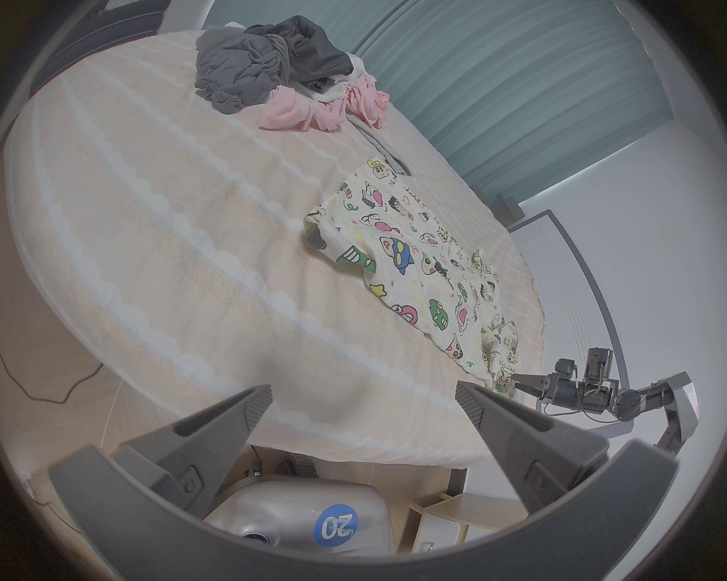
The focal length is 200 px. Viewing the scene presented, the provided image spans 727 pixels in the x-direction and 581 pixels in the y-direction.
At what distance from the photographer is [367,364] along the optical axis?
188 millimetres

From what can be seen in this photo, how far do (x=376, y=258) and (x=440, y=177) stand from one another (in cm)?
73.6

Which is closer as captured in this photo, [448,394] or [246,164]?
[246,164]

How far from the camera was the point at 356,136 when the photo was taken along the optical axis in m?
0.367

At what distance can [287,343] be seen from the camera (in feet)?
0.487

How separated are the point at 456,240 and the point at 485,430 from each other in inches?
20.51

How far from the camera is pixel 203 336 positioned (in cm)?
11.2

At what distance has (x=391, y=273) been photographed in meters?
0.217

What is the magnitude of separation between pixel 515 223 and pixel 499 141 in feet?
2.134

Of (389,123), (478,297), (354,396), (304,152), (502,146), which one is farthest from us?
(502,146)

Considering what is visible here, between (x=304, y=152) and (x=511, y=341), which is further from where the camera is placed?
(x=511, y=341)

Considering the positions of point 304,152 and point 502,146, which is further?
point 502,146

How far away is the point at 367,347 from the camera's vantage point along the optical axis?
19.5 centimetres

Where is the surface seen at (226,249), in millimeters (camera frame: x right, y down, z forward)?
(-111, -34, 138)

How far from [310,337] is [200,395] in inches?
3.80

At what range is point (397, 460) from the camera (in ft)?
0.670

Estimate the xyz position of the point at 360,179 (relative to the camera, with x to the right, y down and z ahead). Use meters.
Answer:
(-0.003, -0.179, 0.292)

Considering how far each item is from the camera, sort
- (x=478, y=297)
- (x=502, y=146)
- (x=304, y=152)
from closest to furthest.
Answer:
(x=304, y=152) → (x=478, y=297) → (x=502, y=146)

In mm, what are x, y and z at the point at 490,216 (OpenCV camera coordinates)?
(708, -413, 928)

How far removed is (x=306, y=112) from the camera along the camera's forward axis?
0.229 m

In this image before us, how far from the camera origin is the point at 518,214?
1.260 metres

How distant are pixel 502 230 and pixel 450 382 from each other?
0.968 metres

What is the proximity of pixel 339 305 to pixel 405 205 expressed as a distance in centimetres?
27.5
